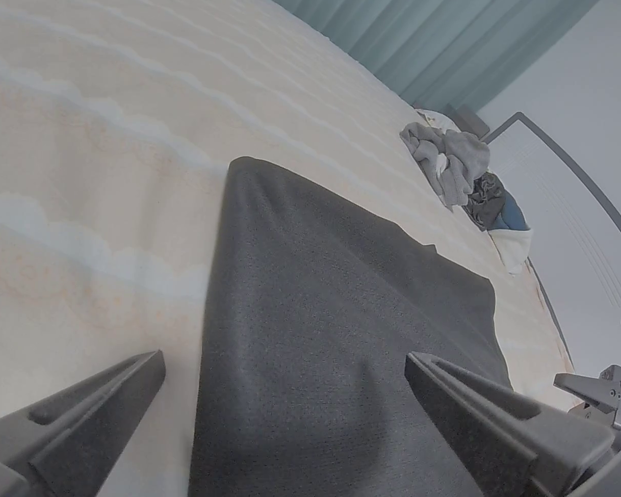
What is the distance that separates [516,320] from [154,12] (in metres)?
0.724

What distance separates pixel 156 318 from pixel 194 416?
1.47 inches

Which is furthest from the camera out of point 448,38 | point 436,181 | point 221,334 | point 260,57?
point 448,38

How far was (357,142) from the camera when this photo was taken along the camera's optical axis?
31.7 centimetres

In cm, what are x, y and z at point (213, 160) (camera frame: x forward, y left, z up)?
(14.3, 5.6, 5.1)

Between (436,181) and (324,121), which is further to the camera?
(436,181)

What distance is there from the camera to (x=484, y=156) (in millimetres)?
475

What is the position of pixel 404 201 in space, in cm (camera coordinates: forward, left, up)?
(31.1, -11.4, 5.6)

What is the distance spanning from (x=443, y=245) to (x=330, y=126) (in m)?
0.207

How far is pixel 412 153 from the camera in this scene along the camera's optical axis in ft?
1.607

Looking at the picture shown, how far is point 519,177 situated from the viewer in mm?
1089

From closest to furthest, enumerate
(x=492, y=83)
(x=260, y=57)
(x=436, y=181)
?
1. (x=260, y=57)
2. (x=436, y=181)
3. (x=492, y=83)

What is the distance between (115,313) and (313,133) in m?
0.233

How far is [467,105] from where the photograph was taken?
58.21 inches

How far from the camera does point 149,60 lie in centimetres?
15.0

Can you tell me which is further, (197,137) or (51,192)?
(197,137)

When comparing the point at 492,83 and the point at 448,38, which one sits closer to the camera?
the point at 448,38

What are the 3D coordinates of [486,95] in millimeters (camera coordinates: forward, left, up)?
(1401, -1179, 979)

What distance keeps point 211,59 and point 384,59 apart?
1.463 meters

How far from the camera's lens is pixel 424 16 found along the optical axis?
1047 millimetres

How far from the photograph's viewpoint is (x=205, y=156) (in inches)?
5.53

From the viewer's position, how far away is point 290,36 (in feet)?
1.559
